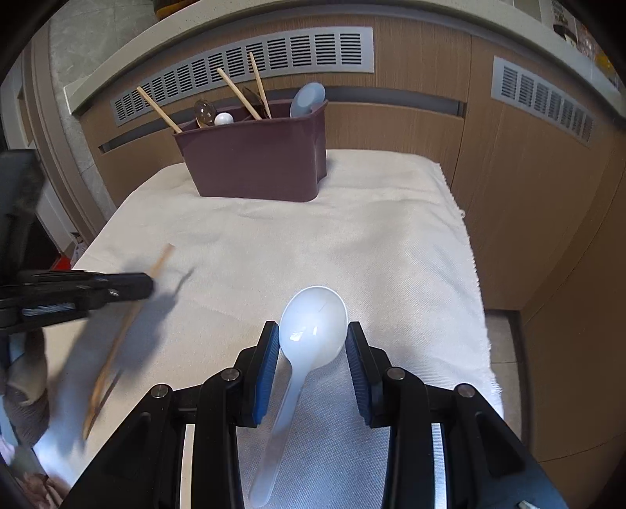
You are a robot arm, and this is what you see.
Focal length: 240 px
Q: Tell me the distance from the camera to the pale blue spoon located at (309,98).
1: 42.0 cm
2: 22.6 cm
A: 2
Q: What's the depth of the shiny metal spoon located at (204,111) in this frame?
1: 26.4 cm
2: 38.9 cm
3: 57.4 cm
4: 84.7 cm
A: 1
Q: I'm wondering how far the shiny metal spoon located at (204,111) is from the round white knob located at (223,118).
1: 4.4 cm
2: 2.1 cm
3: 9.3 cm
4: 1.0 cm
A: 3
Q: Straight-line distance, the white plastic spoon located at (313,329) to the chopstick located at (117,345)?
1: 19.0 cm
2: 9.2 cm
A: 1
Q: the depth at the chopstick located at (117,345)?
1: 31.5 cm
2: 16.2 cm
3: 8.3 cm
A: 2
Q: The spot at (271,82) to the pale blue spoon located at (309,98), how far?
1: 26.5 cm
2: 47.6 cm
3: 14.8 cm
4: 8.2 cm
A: 3
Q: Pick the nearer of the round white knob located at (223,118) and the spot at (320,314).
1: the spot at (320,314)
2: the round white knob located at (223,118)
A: 1
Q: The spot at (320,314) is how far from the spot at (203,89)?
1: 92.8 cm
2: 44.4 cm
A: 2
